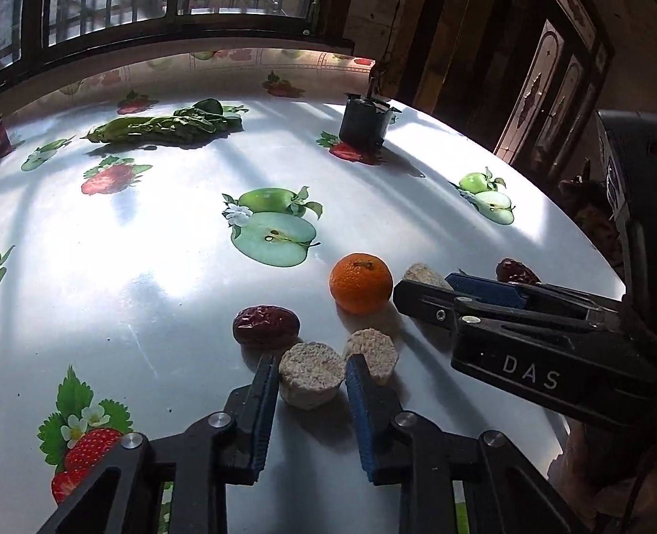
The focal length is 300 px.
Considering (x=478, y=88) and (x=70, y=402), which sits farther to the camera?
(x=478, y=88)

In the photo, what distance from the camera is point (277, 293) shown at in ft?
0.542

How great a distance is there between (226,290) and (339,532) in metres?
0.136

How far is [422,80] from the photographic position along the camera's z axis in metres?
1.083

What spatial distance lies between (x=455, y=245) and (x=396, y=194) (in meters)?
0.076

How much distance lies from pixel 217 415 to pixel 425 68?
4.652ft

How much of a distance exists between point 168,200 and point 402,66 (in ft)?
4.524

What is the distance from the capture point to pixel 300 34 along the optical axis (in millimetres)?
924

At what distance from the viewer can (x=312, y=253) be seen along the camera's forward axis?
7.65 inches

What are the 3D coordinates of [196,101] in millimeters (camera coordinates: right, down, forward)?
(-208, -274, 393)

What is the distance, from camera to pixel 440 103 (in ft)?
3.523

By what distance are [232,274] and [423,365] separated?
12.1 cm

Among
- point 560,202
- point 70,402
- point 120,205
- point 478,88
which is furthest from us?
point 560,202

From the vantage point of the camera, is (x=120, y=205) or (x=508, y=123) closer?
(x=120, y=205)

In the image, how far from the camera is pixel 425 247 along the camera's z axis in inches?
8.90

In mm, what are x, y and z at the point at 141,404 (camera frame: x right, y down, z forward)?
(-84, 61, 104)

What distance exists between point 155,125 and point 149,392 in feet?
0.957

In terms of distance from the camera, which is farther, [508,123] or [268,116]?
[508,123]

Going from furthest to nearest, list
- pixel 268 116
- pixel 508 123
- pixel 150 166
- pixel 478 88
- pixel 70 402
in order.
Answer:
pixel 508 123 → pixel 478 88 → pixel 268 116 → pixel 150 166 → pixel 70 402

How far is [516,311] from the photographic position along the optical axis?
3.78 inches

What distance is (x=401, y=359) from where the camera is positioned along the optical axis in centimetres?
15.2

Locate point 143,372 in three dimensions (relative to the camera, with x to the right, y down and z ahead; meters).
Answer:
(-0.088, 0.049, 0.114)

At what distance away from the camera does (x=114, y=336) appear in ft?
0.397
